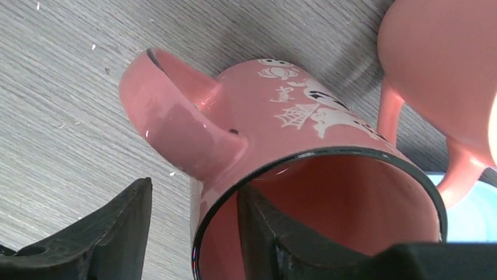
<question>Measuring sideways from the light-blue plate at pixel (486, 217), which edge of the frame, left or right, could a ruler reach in the shortest distance?
(1) left (2) right</question>
<answer>2</answer>
<question>Suppose the image is cut down the middle and the two halves trade places. Would the part of the light-blue plate at pixel (486, 217) then sit in the left-hand half?
(1) yes (2) no</question>
<answer>1</answer>
